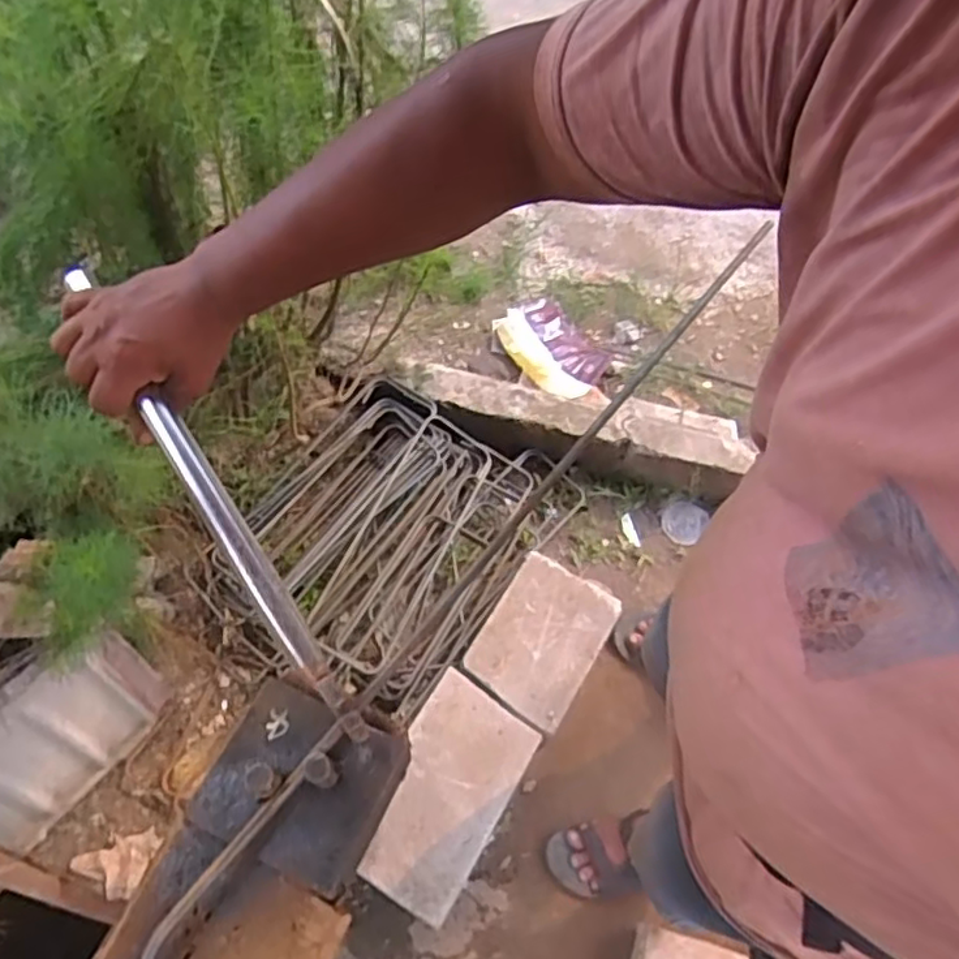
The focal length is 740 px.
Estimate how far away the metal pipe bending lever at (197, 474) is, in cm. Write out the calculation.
Edge pixels: (73, 266), (356, 739)
Physical span ≈ 35.6 cm
Span in pixels = √((356 - 73)² + (739 - 266)²) = 551 px
Depth = focal length · physical span / span in pixels = 740 · 35.6 / 551 = 47.8 cm
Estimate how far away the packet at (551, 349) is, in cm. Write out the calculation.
Edge pixels: (507, 308), (593, 390)
Physical span ≈ 27.6 cm
Span in pixels = √((593 - 507)² + (390 - 308)²) = 119 px
Depth = focal length · physical span / span in pixels = 740 · 27.6 / 119 = 171.6 cm
